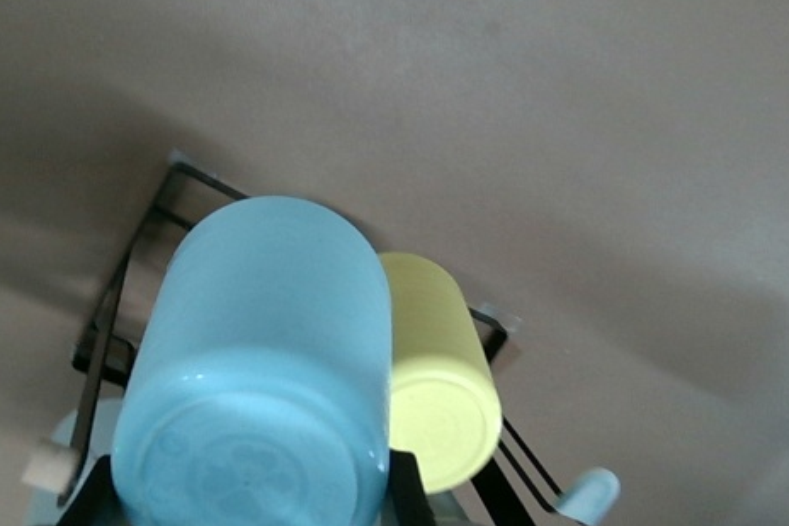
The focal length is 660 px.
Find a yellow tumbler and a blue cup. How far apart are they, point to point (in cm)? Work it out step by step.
Yellow tumbler: pixel (439, 388), depth ≈ 24.1 cm
Blue cup: pixel (261, 380), depth ≈ 12.7 cm
Offset across the image ≈ 6.5 cm
Depth offset = 24.1 - 12.7 = 11.4 cm
Distance = √(offset across the image² + depth offset²) = √(6.5² + 11.4²) = 13.1 cm
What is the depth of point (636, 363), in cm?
44.9
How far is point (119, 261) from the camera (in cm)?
36.4
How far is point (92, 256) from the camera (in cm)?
36.1
